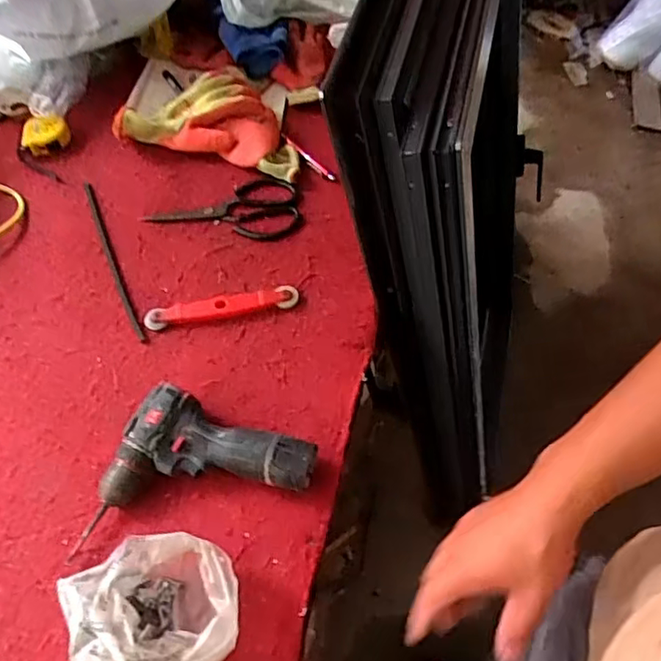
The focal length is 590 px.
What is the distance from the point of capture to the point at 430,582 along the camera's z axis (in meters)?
0.52

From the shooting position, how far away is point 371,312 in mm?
751

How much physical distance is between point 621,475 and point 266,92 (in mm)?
875

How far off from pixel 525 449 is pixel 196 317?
1593mm

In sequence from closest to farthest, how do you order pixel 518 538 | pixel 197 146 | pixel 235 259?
1. pixel 518 538
2. pixel 235 259
3. pixel 197 146

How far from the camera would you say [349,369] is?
0.72 metres

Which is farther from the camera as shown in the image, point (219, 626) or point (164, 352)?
point (164, 352)

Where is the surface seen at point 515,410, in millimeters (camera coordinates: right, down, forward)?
(637, 276, 2012)

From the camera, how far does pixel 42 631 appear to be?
57.1cm

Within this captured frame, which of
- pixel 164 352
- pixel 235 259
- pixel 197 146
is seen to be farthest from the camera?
pixel 197 146

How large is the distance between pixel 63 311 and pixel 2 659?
41.1 centimetres

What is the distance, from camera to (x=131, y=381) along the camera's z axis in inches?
28.35

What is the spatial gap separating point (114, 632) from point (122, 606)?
21 mm

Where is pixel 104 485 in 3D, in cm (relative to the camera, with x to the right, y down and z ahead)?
(-23.6, 16.2, 61.1)

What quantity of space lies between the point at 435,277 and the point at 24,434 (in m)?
0.54

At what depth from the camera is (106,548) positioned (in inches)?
23.99

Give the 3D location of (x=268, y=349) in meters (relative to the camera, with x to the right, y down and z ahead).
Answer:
(-0.078, 0.024, 0.734)

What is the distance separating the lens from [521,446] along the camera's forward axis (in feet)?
6.69

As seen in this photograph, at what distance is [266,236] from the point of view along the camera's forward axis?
841 mm

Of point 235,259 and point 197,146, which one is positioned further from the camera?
point 197,146

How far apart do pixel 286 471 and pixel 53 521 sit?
0.855 feet

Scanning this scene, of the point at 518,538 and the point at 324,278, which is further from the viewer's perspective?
the point at 324,278

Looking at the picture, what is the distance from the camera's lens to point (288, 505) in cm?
62.5
